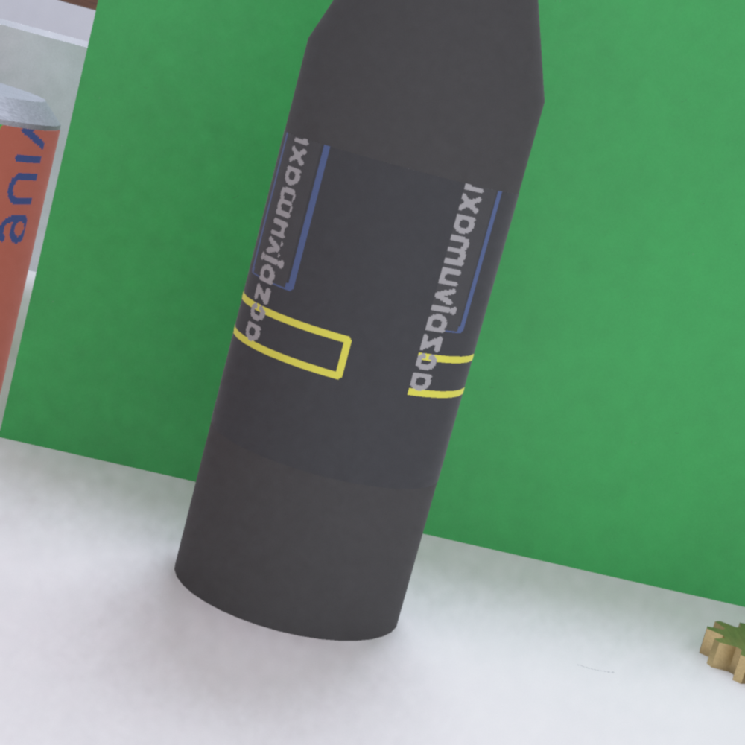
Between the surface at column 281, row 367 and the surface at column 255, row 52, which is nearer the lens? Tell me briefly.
Closer: the surface at column 281, row 367
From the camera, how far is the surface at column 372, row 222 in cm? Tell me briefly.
Approximately 34.9 cm.
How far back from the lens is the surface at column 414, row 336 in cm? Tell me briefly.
Looks like 35.7 cm.
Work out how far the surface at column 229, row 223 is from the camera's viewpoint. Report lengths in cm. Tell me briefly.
Estimated at 45.9 cm.
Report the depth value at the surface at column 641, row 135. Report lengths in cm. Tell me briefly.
Roughly 46.6 cm.
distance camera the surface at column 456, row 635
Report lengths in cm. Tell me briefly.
39.8 cm.
